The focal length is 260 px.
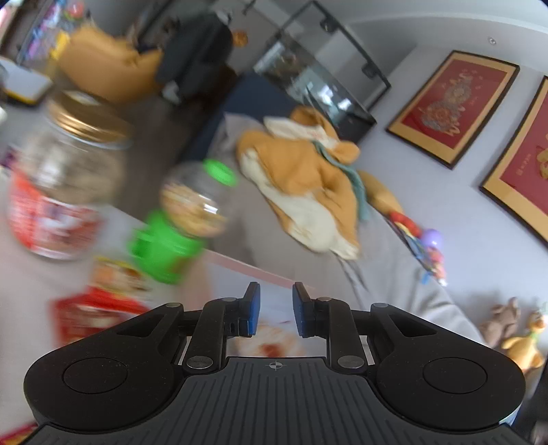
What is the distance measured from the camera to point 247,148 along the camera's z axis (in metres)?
1.13

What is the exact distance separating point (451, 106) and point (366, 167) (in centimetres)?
78.6

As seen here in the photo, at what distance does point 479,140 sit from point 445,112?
1.211 feet

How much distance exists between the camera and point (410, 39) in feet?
5.93

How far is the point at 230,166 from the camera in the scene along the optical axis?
120.7 centimetres

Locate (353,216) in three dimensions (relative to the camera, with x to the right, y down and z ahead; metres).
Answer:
(0.343, -0.041, 1.095)

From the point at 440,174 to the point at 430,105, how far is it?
2.045 ft

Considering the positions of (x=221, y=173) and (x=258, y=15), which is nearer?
(x=221, y=173)

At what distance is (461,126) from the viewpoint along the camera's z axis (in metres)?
1.19

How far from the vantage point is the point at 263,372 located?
0.183 ft

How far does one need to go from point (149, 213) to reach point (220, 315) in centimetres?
125.7

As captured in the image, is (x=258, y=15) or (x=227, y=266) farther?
(x=258, y=15)

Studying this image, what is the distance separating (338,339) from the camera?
0.07m

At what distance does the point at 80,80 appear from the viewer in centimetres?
94.0

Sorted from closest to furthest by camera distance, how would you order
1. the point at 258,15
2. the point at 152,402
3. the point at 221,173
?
the point at 152,402, the point at 221,173, the point at 258,15

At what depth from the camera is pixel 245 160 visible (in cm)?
110.8

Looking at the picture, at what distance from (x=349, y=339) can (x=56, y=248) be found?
24.4 centimetres

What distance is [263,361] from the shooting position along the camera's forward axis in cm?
6.0

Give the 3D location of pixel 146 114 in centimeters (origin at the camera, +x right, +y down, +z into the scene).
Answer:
(-129.6, -112.1, 216.4)

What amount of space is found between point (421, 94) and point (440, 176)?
2.628 feet

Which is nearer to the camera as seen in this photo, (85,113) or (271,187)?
(85,113)

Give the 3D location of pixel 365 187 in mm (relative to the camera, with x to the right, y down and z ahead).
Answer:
(475, -203, 1290)

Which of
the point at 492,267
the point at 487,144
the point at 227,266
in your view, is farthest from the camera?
the point at 487,144
